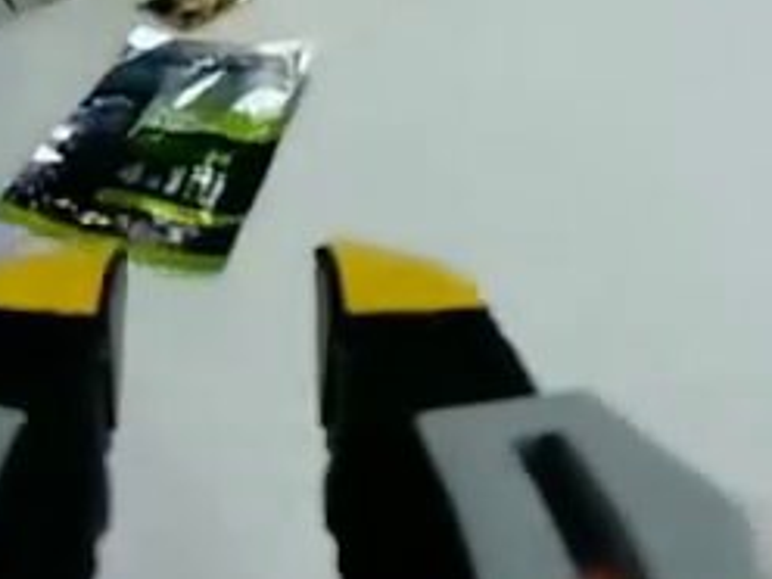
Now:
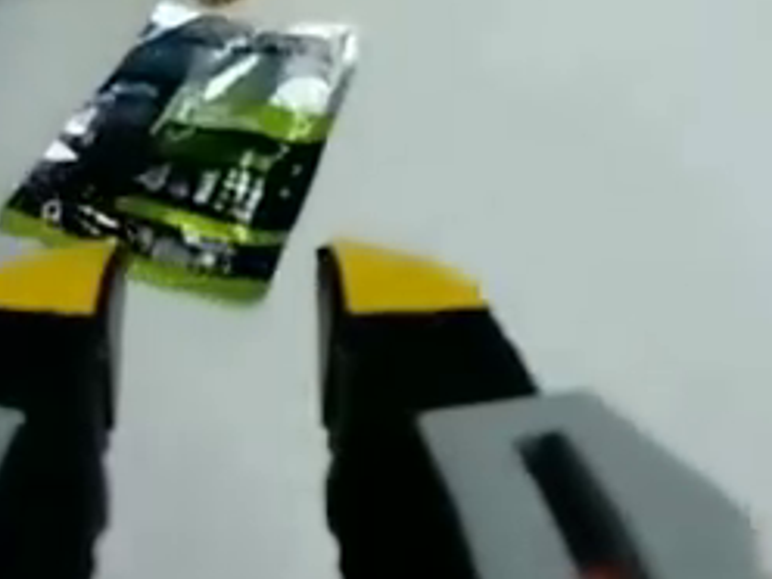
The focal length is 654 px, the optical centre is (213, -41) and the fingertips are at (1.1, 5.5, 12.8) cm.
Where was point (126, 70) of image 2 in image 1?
[105, 86]
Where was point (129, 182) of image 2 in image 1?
[108, 177]
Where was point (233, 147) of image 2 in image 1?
[199, 147]
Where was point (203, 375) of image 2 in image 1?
[199, 370]
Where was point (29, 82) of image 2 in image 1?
[19, 94]
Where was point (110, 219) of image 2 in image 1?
[91, 208]
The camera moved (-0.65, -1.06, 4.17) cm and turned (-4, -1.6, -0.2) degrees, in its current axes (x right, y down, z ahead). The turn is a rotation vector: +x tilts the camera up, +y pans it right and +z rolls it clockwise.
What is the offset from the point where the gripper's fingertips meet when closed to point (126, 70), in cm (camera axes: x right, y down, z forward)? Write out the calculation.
Match in image 1: (105, 86)
Lens distortion: small
Corrected for the turn = (105, 86) rotated by (4, 1.6, 0.2) degrees = (124, 38)
Parallax in y = 38 - 70 = -32 px
Pixels from centre = 38 - (-41) = 79 px
Depth = (focal length · move down - pixels from centre · move ahead) / parallax = (654 · (-1.06) - 79 · 4.17) / (-32) = (-693.24 - 329.43) / (-32) = -1022.67 / (-32) = 32.0 cm
Right of the camera = (x - centre x) · depth / focal length = (126 - 213) · 32.0 / 654 = -4.3 cm
Down from the camera = (y - centre y) · depth / focal length = (70 - (-41)) · 32.0 / 654 = 5.4 cm
From the fingertips = (right, down, depth) - fingertips = (-4.3, 5.4, 32.0) - (1.1, 5.5, 12.8) = (-5.4, -0.1, 19.2) cm
If I closed now, would that point be between the fingertips? no
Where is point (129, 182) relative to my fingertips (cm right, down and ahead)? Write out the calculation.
Match in image 1: (108, 177)
Lens distortion: small
Corrected for the turn = (108, 177) rotated by (4, 1.6, 0.2) degrees = (128, 126)
Parallax in y = 126 - 182 = -56 px
Pixels from centre = 126 - (-41) = 167 px
Depth = (focal length · move down - pixels from centre · move ahead) / parallax = (654 · (-1.06) - 167 · 4.17) / (-56) = (-693.24 - 696.39) / (-56) = -1389.63 / (-56) = 24.8 cm
Right of the camera ≈ -3.4 cm
Down from the camera ≈ 8.9 cm
From the fingertips = (right, down, depth) - fingertips = (-3.4, 8.9, 24.8) - (1.1, 5.5, 12.8) = (-4.5, 3.4, 12.0) cm
If I closed now, would that point be between the fingertips? no
